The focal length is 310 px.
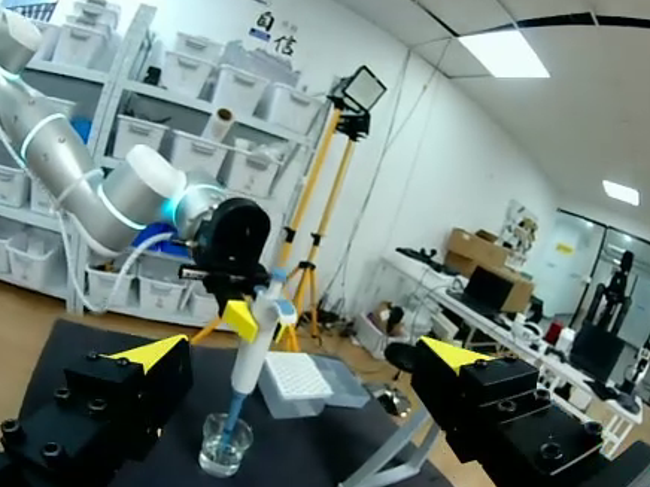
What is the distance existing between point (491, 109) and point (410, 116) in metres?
1.221

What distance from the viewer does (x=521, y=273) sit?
4.477m

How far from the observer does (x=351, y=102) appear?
160.1 cm

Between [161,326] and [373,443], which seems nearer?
[373,443]

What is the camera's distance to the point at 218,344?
183.2 centimetres

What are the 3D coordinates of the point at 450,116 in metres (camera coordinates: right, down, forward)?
(1.311, -1.280, 2.864)

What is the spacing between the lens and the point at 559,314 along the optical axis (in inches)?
172.91

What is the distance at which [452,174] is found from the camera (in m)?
3.090

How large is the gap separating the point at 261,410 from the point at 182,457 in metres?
0.189

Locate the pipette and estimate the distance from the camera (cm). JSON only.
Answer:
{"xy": [254, 365], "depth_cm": 29.7}

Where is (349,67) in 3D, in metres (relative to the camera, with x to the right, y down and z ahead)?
(0.215, -1.400, 2.235)

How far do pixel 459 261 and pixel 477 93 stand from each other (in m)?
1.830

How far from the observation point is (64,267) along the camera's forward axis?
4.870 feet

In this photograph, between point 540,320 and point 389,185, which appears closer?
point 389,185

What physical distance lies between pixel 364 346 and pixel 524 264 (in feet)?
11.881

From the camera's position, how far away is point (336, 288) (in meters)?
2.838

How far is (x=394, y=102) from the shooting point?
2503 mm

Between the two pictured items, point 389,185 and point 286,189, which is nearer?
point 286,189
